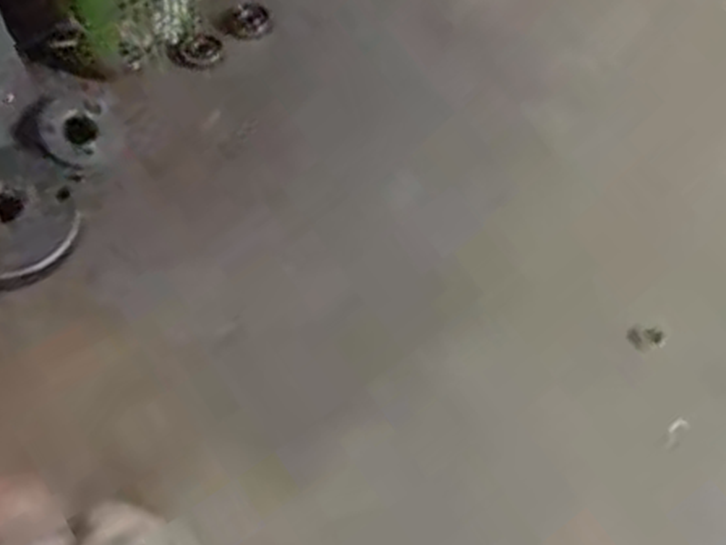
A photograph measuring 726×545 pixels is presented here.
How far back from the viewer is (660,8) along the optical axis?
120.1 cm

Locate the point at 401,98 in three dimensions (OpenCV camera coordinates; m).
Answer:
(0.044, -0.207, 1.130)

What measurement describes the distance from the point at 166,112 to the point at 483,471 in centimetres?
49.5

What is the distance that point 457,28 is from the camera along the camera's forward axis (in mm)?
1148

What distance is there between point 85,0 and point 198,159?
21.1cm

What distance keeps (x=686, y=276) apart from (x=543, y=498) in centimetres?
28.3

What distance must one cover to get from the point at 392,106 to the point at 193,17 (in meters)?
0.25

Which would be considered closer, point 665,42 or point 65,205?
point 65,205

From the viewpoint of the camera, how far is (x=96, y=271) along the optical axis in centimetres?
93.1

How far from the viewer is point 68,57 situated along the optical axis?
1042 millimetres

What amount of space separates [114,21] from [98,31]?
0.02 m

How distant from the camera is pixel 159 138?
1005 mm

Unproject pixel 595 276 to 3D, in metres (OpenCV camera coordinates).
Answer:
(0.215, 0.000, 0.931)

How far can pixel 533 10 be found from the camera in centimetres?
115.7

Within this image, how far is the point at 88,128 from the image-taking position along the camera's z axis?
98.8 cm

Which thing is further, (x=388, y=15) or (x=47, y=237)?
(x=388, y=15)

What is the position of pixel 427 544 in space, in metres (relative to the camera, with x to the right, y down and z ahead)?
(0.049, 0.211, 0.817)

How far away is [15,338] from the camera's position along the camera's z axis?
0.92 m

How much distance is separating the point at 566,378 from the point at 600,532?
0.12m

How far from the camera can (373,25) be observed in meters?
1.12
